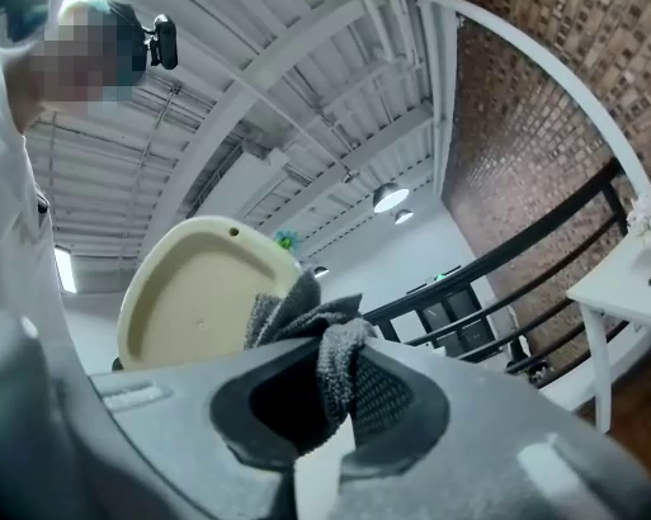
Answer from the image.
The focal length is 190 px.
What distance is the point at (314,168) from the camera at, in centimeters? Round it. It's about 274 centimeters away.
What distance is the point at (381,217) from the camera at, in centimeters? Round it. It's about 578 centimeters away.
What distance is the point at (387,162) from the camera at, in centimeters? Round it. It's about 339 centimeters away.
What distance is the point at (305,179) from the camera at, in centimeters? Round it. It's about 292 centimeters away.
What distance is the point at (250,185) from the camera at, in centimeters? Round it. It's about 204 centimeters away.
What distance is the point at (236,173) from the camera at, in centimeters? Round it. It's about 179 centimeters away.
